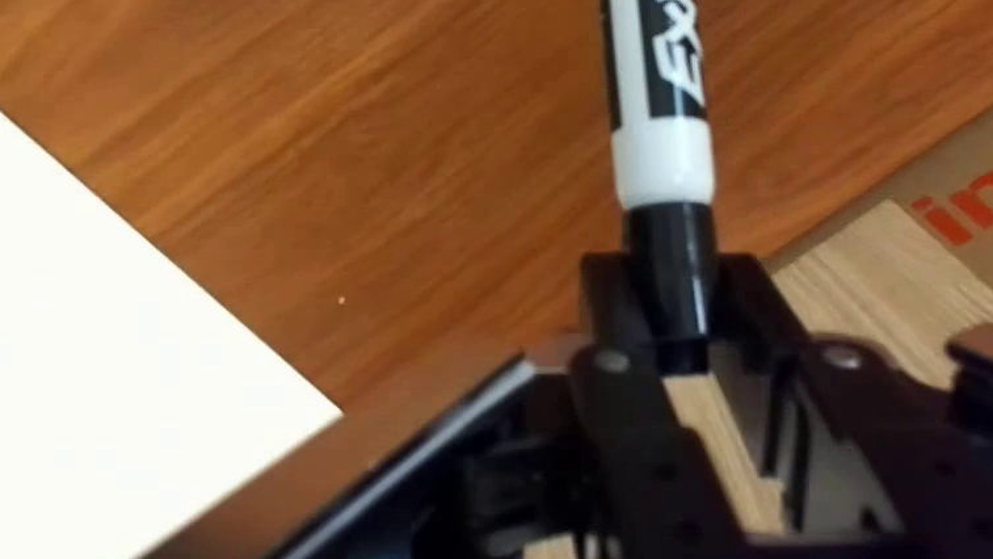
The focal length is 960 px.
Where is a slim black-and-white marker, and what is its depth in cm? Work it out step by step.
Pixel: (652, 45)
Edges: (604, 40), (697, 31)
Span in the image = √((697 − 604)² + (40 − 31)²) = 93 px
Actual span ≈ 1.5 cm
Depth = focal length × actual span / span in the image = 960 × 1.5 / 93 = 15.5 cm
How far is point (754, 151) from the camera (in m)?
0.34
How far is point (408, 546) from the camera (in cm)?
9.4
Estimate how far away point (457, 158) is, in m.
0.33
